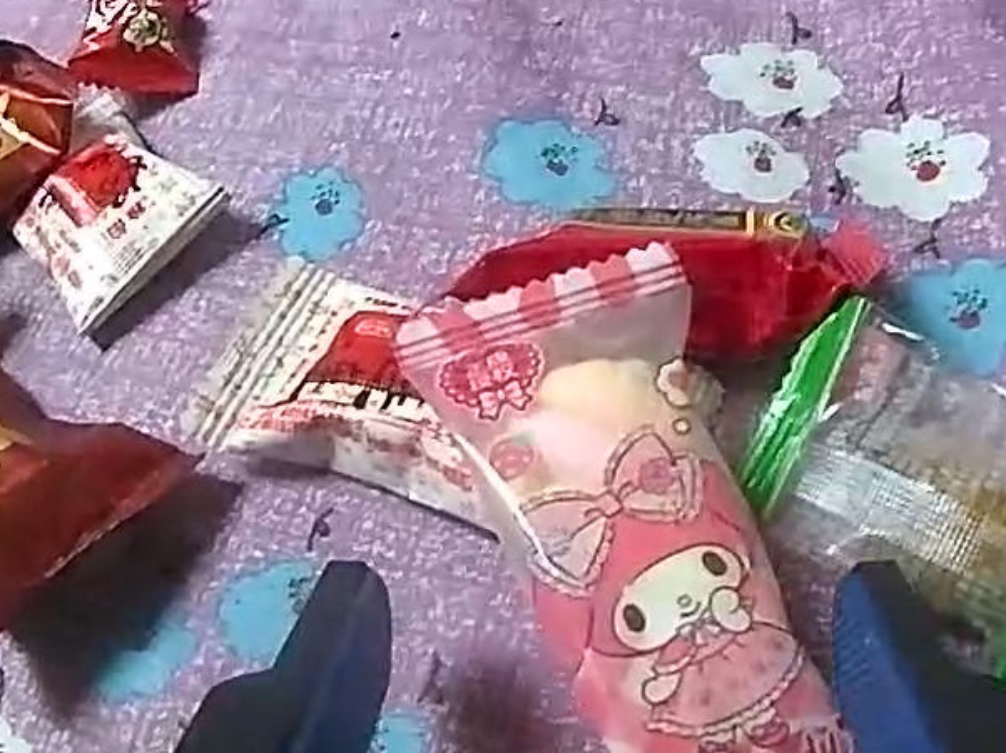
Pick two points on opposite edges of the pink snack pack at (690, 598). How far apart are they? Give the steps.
True size ~ 2.9 cm
Endpoints: (548, 650), (771, 570)
Apparent size = sqrt((771 - 548)**2 + (650 - 570)**2) = 237 px
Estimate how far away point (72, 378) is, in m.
0.173
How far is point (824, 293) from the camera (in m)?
0.152
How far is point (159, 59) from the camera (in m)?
0.219
